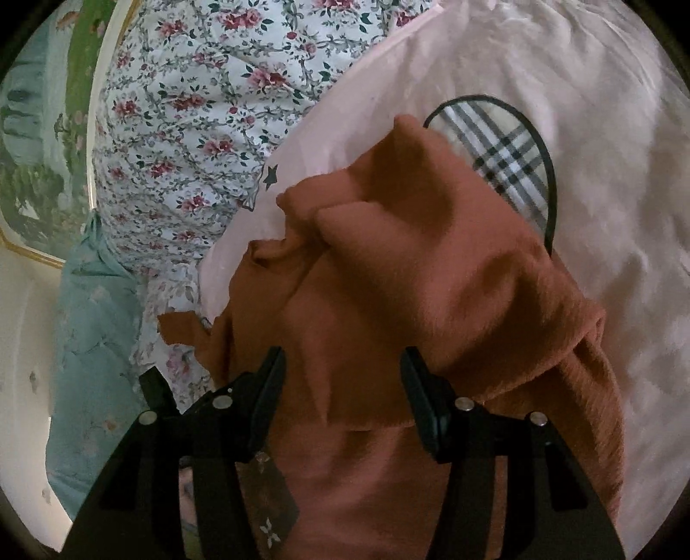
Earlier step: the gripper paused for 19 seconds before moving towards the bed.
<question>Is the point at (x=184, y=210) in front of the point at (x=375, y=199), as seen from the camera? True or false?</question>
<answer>false</answer>
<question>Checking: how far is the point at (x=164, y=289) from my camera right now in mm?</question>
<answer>approx. 614 mm</answer>
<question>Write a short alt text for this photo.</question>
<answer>A rust-coloured cloth lies crumpled on pale pink bedding in front of a gripper's black fingers.</answer>
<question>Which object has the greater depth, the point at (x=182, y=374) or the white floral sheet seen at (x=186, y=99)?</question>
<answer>the point at (x=182, y=374)</answer>
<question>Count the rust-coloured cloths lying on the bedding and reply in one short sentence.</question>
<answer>There is one rust-coloured cloth on the bedding.</answer>
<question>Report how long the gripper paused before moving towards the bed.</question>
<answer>The gripper paused for 19 seconds.</answer>
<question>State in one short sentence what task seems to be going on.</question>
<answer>The gripper seems to be handling a rust-coloured cloth on a bed, perhaps to fold or straighten it.</answer>
